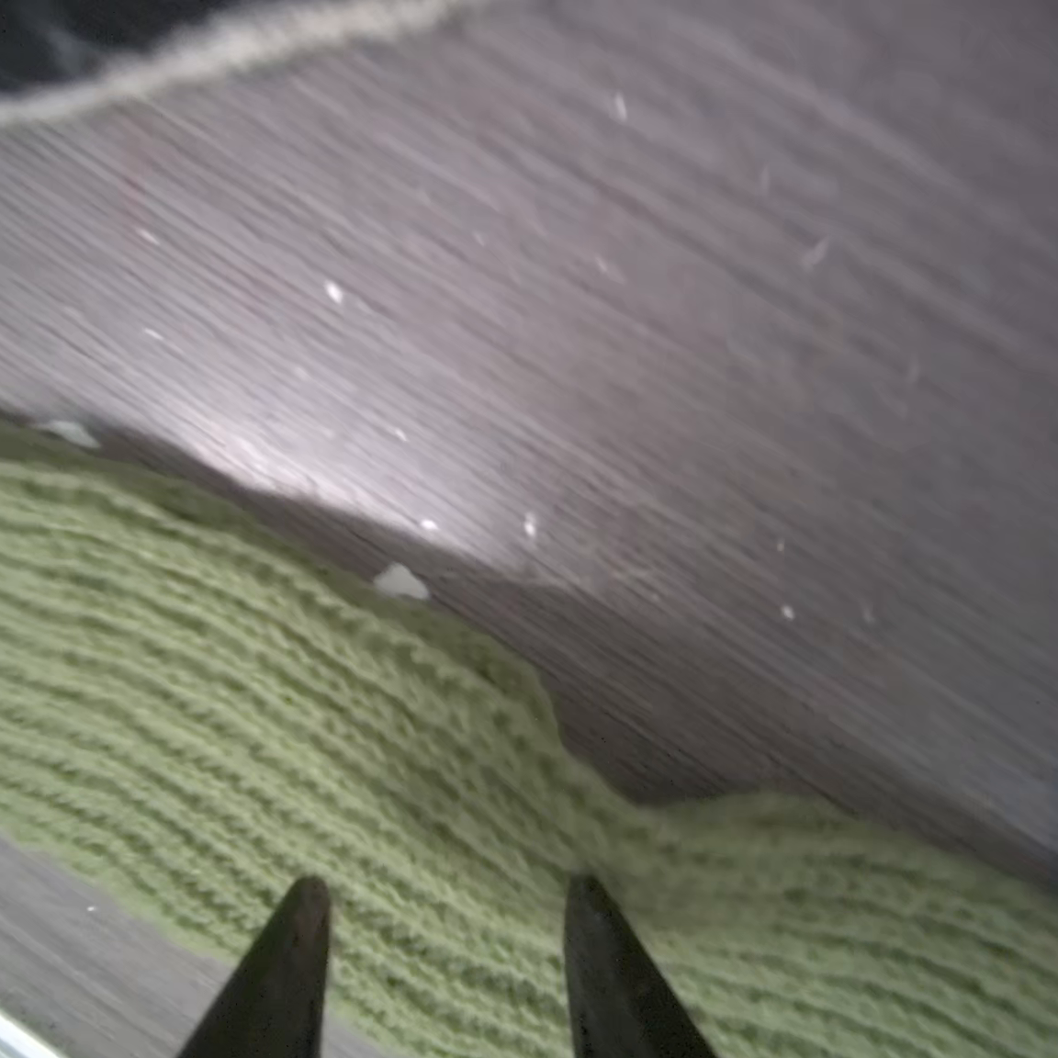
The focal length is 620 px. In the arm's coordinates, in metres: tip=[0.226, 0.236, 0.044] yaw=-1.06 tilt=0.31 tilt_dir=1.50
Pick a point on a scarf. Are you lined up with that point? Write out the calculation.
Scarf: pixel (181, 687)
Where the gripper would land: (514, 769)
Offset right in the picture ≈ -0.064 m
Offset up in the picture ≈ 0.016 m
Picture right, in the arm's axes = (cos(yaw), sin(yaw)) = (cos(-1.06), sin(-1.06)) = (0.489, -0.872)
Picture up, in the arm's axes = (-sin(yaw), cos(yaw)) = (0.872, 0.489)
Move = offset right * picture right + offset up * picture up = -0.064 * (0.489, -0.872) + 0.016 * (0.872, 0.489) = (-0.017, 0.064) m
Goal = tip + move = (0.226, 0.236) + (-0.017, 0.064) = (0.209, 0.300) m
Length of the move = sqrt((-0.017)^2 + 0.064^2) = 0.066 m
Lined up (within 0.02 m)? 0.066 >= 0.02, so no
